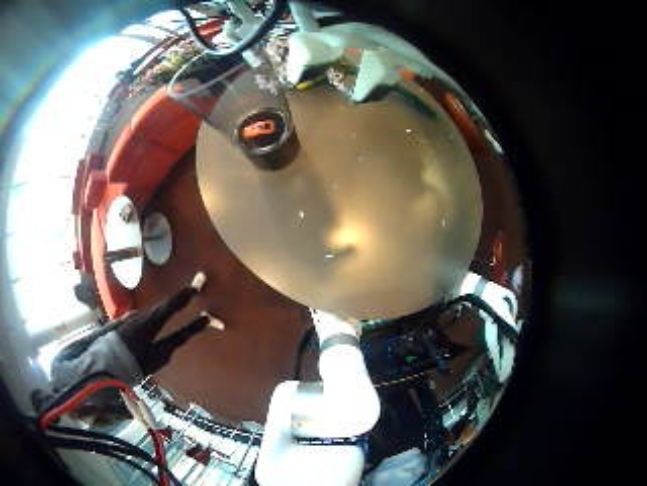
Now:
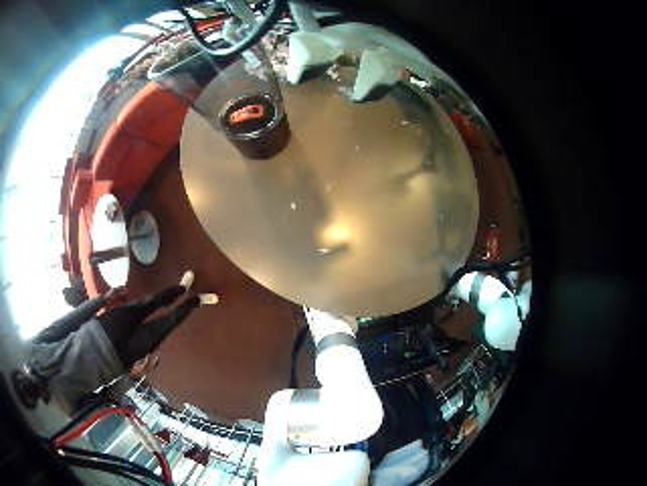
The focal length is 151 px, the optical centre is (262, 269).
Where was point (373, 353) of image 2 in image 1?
[375, 355]
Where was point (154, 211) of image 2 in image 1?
[168, 213]
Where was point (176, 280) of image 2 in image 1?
[188, 281]
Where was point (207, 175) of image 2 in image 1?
[222, 182]
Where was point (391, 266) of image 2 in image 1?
[395, 269]
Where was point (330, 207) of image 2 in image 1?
[336, 211]
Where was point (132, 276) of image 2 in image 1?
[145, 276]
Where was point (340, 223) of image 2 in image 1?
[346, 227]
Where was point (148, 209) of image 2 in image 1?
[162, 211]
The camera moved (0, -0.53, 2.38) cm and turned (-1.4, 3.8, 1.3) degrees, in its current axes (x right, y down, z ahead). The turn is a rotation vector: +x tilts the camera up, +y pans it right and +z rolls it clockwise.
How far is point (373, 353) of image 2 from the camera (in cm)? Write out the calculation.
Match in image 1: (375, 355)
Lens distortion: too large to triangulate
Estimated depth ≈ 36.9 cm
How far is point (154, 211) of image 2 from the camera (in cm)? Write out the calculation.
Match in image 1: (168, 213)
Lens distortion: too large to triangulate
Estimated depth ≈ 130.7 cm
